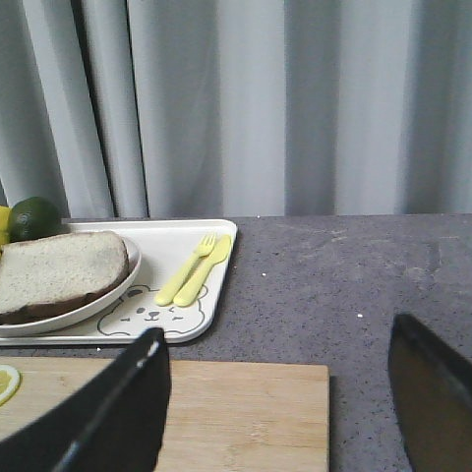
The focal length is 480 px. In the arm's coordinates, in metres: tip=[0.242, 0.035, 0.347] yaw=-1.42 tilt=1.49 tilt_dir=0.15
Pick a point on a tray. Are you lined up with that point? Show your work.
Tray: at (208, 296)
Where the gripper would land if lowered straight down: below the image
Gap right in the image ≈ -0.098 m
Gap up in the image ≈ 0.367 m
Image right, in the arm's axes = (cos(yaw), sin(yaw)) = (cos(-1.42), sin(-1.42)) = (0.150, -0.989)
Image up, in the arm's axes = (-sin(yaw), cos(yaw)) = (0.989, 0.150)
Move = gap right × image right + gap up × image up = -0.098 × (0.150, -0.989) + 0.367 × (0.989, 0.150) = (0.348, 0.152) m
Target = tip + move = (0.242, 0.035) + (0.348, 0.152) = (0.590, 0.187) m
Length of the move = √(0.348² + 0.152²) = 0.380 m
Lined up (within 0.02 m)? 0.380 ≥ 0.02, so no
